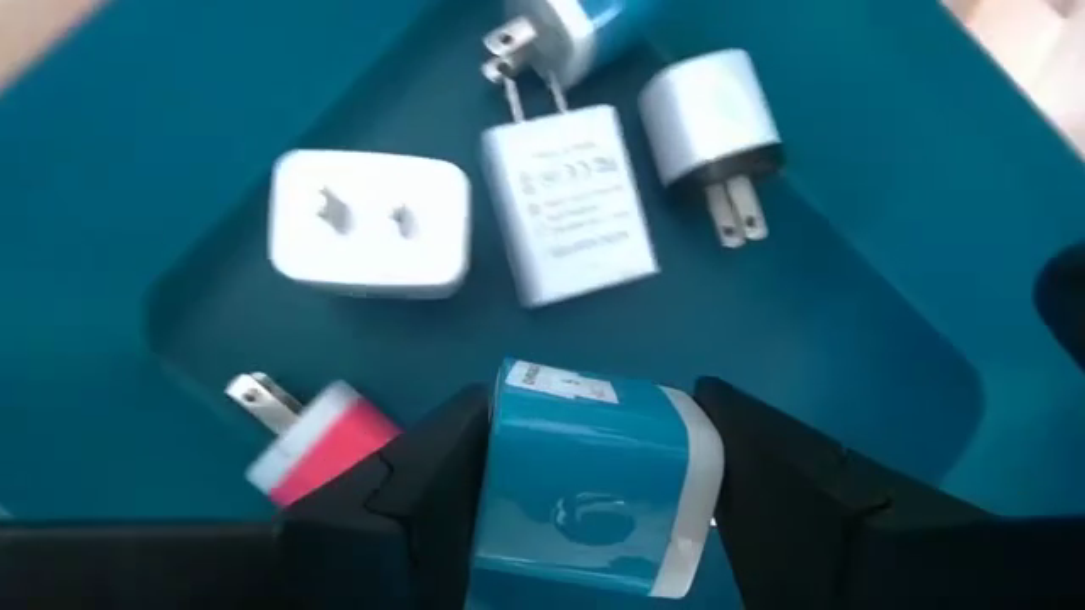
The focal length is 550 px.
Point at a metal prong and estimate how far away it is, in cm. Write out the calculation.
Position in the image: (740, 187)
Opposite edges: (736, 177), (760, 238)
Apparent size = sqrt((760 - 736)^2 + (238 - 177)^2) = 66 px
Physical size: about 2.0 cm
Distance from the camera = focal length * physical size / apparent size = 550 * 2.0 / 66 = 16.7 cm
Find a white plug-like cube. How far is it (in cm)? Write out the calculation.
Position in the image: (370, 209)
Opposite edges: (269, 219), (469, 228)
Apparent size = sqrt((469 - 269)^2 + (228 - 219)^2) = 200 px
Physical size: about 4.0 cm
Distance from the camera = focal length * physical size / apparent size = 550 * 4.0 / 200 = 11.0 cm
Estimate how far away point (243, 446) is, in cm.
13.8
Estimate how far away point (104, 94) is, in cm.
10.0
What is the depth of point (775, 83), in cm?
15.6
